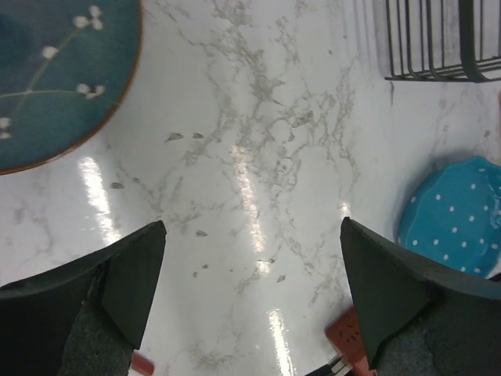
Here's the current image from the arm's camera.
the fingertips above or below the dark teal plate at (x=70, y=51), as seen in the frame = below
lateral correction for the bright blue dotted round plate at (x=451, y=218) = right
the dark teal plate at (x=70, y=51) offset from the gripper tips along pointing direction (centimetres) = 13
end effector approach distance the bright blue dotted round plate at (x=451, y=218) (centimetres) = 14
